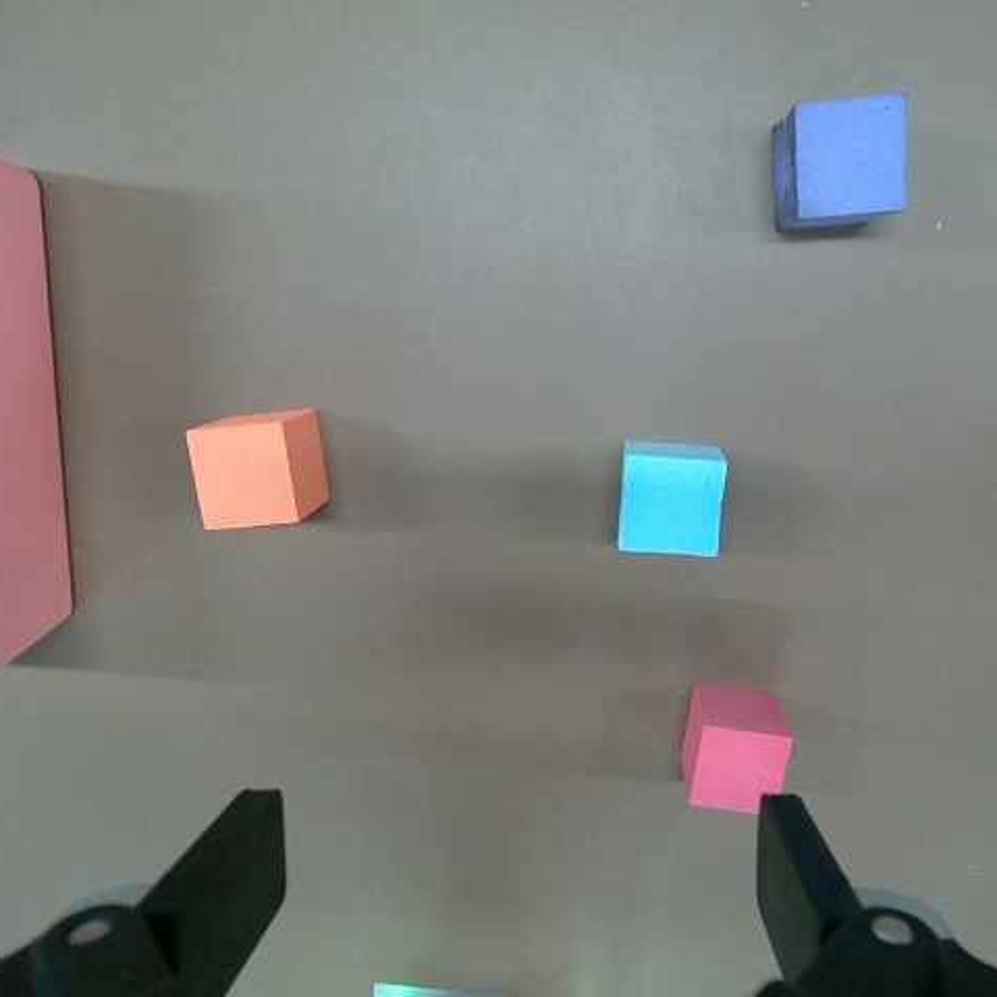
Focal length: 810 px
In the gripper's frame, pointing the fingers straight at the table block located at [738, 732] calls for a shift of 11.4 cm right and 11.2 cm down.
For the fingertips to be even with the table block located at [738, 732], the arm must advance 34.1 cm.
